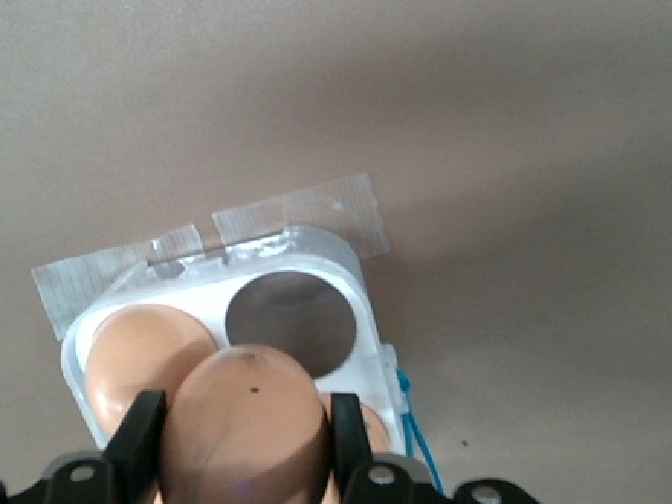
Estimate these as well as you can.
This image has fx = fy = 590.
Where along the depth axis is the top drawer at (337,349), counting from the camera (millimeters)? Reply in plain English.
The camera can't see the top drawer from here.
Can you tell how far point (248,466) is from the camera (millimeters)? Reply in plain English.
Approximately 124mm.
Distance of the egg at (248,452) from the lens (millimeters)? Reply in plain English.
About 126mm from the camera.
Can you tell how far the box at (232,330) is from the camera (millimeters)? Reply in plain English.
200mm.
